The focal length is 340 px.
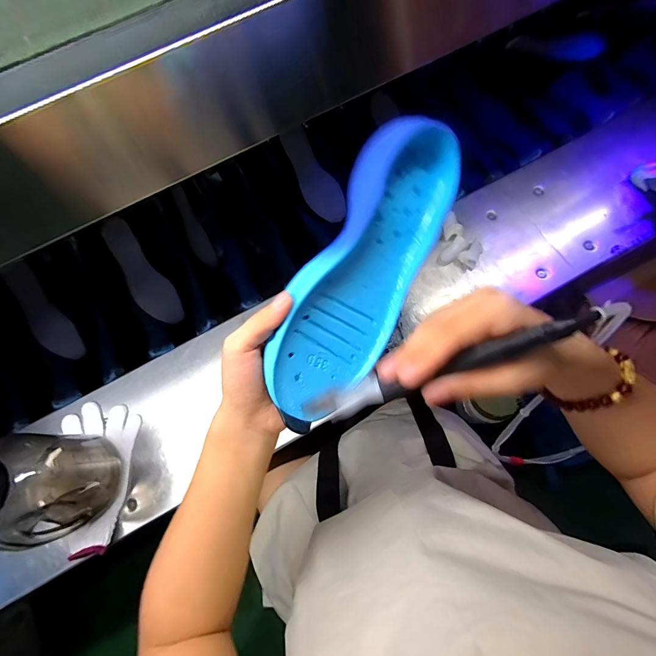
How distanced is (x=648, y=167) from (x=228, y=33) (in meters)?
0.782

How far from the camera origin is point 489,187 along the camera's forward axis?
671mm

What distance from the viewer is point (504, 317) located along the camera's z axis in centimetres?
19.3

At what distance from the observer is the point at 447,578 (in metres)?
0.200

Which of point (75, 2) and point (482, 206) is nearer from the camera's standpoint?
point (75, 2)

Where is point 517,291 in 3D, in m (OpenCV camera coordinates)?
(0.334, -0.065, 0.600)

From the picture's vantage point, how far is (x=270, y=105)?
647 mm

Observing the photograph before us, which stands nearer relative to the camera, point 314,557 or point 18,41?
point 18,41

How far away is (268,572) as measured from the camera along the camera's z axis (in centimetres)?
48.4

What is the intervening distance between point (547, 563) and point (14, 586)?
72.4 cm

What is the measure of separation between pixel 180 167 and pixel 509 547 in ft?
2.417

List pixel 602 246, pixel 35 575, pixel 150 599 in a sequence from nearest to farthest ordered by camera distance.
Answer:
pixel 150 599 < pixel 35 575 < pixel 602 246

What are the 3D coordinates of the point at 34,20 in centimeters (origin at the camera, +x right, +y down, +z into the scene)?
(-20.9, -21.9, 24.2)

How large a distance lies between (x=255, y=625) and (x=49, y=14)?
758 millimetres

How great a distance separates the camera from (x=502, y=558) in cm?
20.9

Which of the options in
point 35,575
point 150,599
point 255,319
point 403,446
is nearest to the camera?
point 255,319

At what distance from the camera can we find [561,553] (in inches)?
8.11

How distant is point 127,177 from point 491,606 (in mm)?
742

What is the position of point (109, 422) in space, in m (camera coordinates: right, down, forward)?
(-0.365, 0.157, 0.567)

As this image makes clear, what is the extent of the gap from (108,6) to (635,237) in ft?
2.689

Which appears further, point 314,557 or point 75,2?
point 314,557

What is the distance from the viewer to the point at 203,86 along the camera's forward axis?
599 millimetres

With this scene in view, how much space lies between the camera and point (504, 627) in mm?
163
